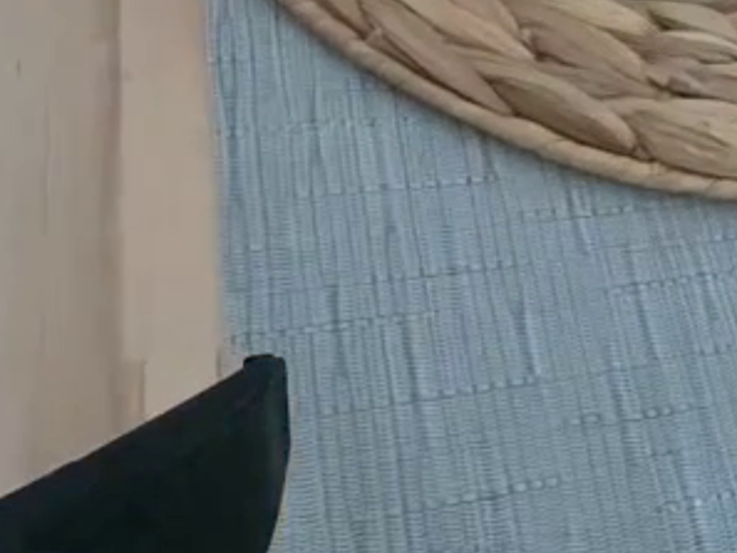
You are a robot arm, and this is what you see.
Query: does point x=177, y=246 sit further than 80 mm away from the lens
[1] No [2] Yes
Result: 2
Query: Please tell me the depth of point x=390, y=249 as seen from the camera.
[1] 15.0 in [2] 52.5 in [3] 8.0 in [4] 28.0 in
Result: 3
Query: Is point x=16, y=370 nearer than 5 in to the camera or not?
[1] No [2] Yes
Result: 1
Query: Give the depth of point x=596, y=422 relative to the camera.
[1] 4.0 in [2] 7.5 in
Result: 2
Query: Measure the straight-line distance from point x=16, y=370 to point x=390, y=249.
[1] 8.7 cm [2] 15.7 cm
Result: 1
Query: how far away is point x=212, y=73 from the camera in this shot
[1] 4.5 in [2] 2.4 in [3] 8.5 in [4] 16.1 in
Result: 3
